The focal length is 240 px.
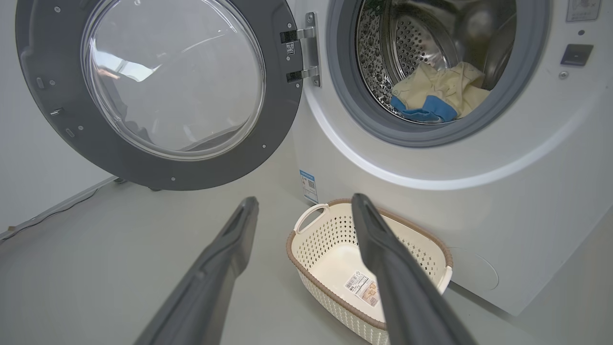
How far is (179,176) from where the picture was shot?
0.49m

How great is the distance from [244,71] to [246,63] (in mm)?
15

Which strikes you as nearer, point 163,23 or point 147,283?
point 163,23

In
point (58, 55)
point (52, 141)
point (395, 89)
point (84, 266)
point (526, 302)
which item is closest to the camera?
point (58, 55)

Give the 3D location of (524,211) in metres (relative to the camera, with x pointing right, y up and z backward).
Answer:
(0.315, -0.056, -0.329)

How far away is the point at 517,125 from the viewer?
304 millimetres

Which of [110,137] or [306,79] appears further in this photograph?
[306,79]

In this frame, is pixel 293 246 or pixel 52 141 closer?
pixel 293 246

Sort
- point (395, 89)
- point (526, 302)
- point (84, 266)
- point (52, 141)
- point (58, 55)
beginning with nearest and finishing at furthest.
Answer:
point (58, 55), point (526, 302), point (395, 89), point (84, 266), point (52, 141)

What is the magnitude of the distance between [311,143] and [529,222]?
0.46 meters

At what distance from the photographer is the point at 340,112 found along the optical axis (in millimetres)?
526

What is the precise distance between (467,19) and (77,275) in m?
1.32

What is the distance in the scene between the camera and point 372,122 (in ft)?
1.56

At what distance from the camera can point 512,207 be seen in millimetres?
340

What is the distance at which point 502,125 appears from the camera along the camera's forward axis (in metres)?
0.32

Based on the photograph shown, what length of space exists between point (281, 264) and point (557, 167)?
0.57 meters

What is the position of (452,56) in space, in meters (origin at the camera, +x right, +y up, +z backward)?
(0.391, 0.308, -0.617)

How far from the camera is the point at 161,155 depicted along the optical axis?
45.4cm

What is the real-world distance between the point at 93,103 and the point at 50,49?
89mm

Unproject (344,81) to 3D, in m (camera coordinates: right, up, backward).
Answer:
(0.078, 0.187, -0.482)

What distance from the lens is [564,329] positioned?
1.371 ft

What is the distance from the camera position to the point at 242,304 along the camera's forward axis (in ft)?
1.80

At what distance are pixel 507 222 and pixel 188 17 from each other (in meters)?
0.60
